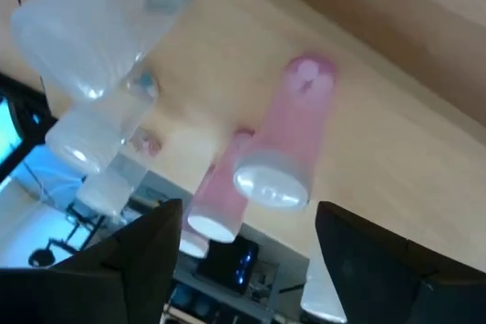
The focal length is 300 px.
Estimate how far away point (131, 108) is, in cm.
16.2
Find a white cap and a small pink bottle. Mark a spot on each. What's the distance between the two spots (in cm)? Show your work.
White cap: at (271, 181), depth ≈ 9.7 cm
Small pink bottle: at (194, 245), depth ≈ 19.2 cm
Difference across the image ≈ 5.9 cm
Depth difference = 19.2 − 9.7 = 9.5 cm
Distance = √(difference across the image² + depth difference²) = √(5.9² + 9.5²) = 11.2 cm
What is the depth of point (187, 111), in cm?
18.6
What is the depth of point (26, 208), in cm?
382.3
